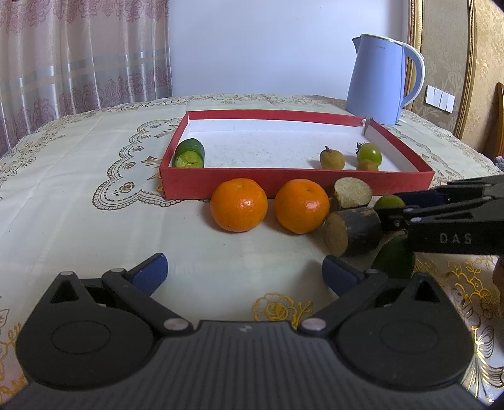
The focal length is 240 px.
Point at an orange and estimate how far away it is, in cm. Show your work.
Position in the image: (238, 202)
Edges: (210, 212), (267, 198)
Span in pixels = sqrt((267 - 210)**2 + (212 - 198)**2) = 59 px
Physical span ~ 4.5 cm
Distance from the camera = focal length * physical span / span in pixels = 240 * 4.5 / 59 = 18.3 cm
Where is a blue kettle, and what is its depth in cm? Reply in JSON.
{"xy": [377, 84], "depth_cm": 46.5}
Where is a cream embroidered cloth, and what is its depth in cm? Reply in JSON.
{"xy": [83, 205], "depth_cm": 20.1}
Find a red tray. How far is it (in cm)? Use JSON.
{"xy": [230, 138], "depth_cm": 33.3}
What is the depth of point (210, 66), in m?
1.107
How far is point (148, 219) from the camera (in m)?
0.191
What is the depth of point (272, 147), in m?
0.314
